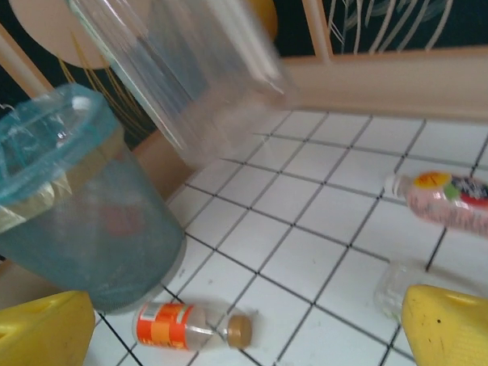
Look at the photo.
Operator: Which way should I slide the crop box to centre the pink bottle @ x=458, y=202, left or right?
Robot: right
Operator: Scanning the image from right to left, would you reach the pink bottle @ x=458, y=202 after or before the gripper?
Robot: before
